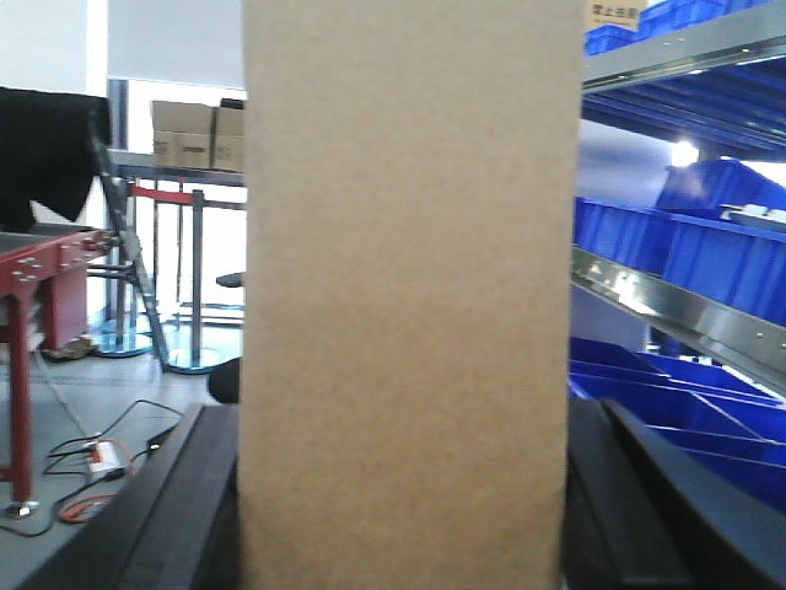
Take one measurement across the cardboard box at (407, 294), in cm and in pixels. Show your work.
True size ≈ 4.7 cm
Edges: (246, 293), (569, 296)
Apparent size = sqrt((569 - 246)^2 + (296 - 293)^2) = 323 px
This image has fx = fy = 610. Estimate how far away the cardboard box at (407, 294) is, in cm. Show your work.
Distance from the camera = focal length * true size / apparent size = 610 * 4.7 / 323 = 8.9 cm
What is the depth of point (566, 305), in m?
0.09
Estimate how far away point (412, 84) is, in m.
0.08
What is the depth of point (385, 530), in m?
0.09
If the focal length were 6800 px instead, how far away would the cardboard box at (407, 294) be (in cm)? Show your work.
Distance from the camera = focal length * true size / apparent size = 6800 * 4.7 / 323 = 98.9 cm
